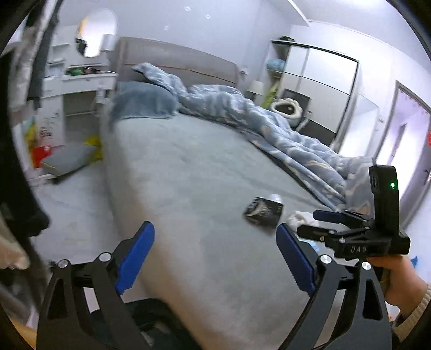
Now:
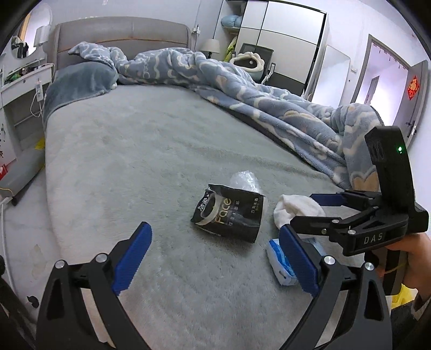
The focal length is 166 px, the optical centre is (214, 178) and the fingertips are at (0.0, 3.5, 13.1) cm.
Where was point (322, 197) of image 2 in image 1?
[325, 213]
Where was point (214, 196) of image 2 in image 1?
[259, 201]
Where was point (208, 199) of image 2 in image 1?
[256, 203]
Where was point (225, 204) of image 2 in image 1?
[264, 207]
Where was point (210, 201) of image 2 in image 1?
[256, 204]
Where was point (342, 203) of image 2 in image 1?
[341, 221]
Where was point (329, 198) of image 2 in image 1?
[330, 215]
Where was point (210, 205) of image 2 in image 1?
[256, 206]
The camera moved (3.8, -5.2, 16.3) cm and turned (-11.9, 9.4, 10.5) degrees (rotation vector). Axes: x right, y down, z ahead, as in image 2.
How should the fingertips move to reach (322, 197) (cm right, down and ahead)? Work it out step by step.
Same point in image 1: (325, 213)
Lens distortion: too large to triangulate
Depth ≈ 20.2 cm
Right of the camera ≈ 15.7 cm
Down from the camera ≈ 2.8 cm
From the fingertips = (right, down, depth) − fingertips = (15.7, 2.8, 20.2) − (0.0, 3.5, 13.1) = (15.7, -0.7, 7.1) cm
Is that point where the fingertips would close? no
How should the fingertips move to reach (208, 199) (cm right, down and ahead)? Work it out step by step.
Same point in image 1: (256, 203)
Lens distortion: small
With the camera's turn undone = (256, 203) rotated by (11.9, -9.4, -10.5) degrees = (228, 163)
Disparity in y = 163 − 199 = -36 px
Pixels from centre = 163 − 178 = -15 px
Depth = (focal length × move down − pixels from centre × move ahead) ÷ disparity = (166 × (-5.2) − (-15) × 16.3) ÷ (-36) = (-863.2 − (-244.5)) ÷ (-36) = -618.7 ÷ (-36) = 17.2 cm
Right of the camera = (x − centre x) × depth ÷ focal length = (208 − 214) × 17.2 ÷ 166 = -0.6 cm
Down from the camera = (y − centre y) × depth ÷ focal length = (199 − 178) × 17.2 ÷ 166 = 2.2 cm
From the fingertips = (right, down, depth) − fingertips = (-0.6, 2.2, 17.2) − (0.0, 3.5, 13.1) = (-0.6, -1.3, 4.1) cm
Is that point where the fingertips would close? no
